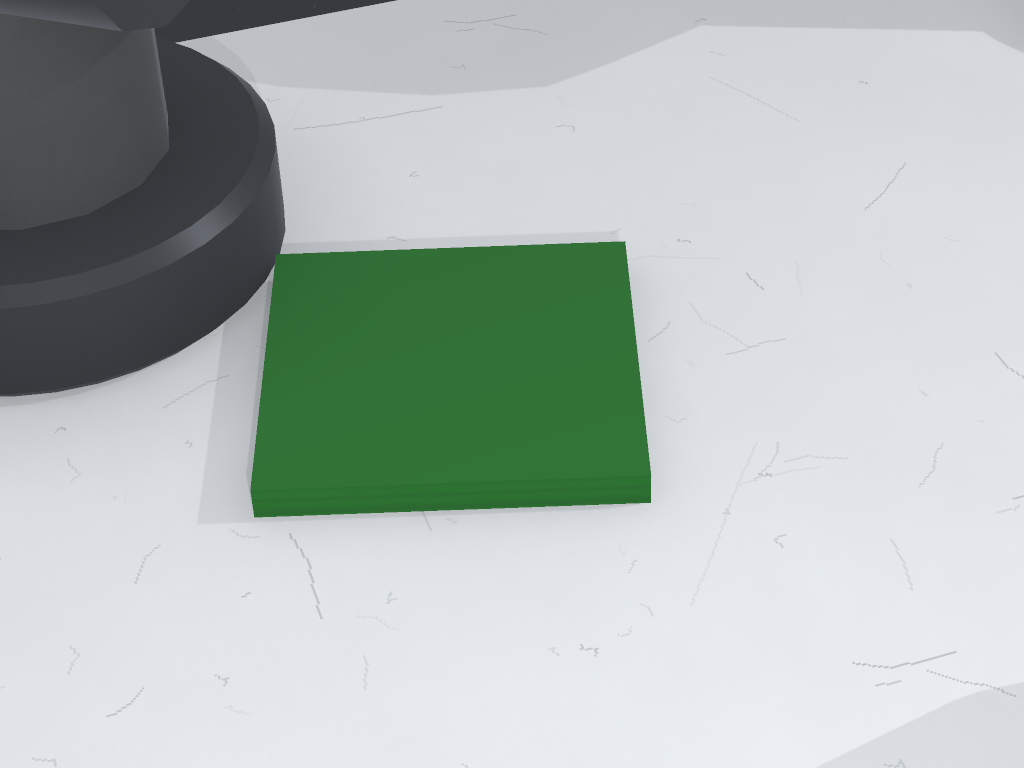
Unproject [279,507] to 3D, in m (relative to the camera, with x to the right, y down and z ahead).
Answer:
(-0.055, 0.029, 0.497)

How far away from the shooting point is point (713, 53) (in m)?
0.658

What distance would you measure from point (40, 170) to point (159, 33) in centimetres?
151.5

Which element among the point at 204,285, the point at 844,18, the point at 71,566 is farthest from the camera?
the point at 844,18

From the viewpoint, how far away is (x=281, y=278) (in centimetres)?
55.8

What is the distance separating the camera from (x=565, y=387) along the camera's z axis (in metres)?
0.520

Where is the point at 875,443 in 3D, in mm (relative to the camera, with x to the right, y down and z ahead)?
(89, 15, 513)

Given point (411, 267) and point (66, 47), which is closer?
point (66, 47)

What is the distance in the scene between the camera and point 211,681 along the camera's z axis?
1.507ft

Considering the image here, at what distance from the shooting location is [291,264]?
0.563 m

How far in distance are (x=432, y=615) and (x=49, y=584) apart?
0.090 m

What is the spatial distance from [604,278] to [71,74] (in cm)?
14.6

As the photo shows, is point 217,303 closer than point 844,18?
Yes

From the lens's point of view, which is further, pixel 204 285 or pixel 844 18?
pixel 844 18

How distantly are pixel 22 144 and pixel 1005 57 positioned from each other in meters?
0.307

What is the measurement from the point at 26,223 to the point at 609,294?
0.151 meters

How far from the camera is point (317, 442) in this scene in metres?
0.506

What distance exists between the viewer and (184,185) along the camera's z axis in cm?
54.7

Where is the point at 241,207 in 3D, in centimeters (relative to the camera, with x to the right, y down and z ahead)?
(-7.0, -4.6, 54.4)

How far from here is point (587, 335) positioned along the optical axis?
0.535m

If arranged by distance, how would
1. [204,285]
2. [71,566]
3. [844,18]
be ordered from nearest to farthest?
[71,566]
[204,285]
[844,18]

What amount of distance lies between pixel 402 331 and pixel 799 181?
135mm

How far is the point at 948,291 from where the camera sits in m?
0.560
